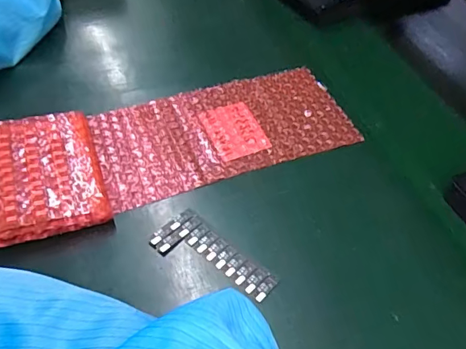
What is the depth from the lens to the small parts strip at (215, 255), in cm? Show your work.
Opposite edges: (166, 223), (264, 300)
True size parallel to the image plane ≈ 9.6 cm
Size in the image = √((264 - 166)² + (300 - 223)²) = 125 px
Focal length ≈ 450 px
Distance from the camera = focal length × true size / size in the image = 450 × 9.6 / 125 = 34.6 cm
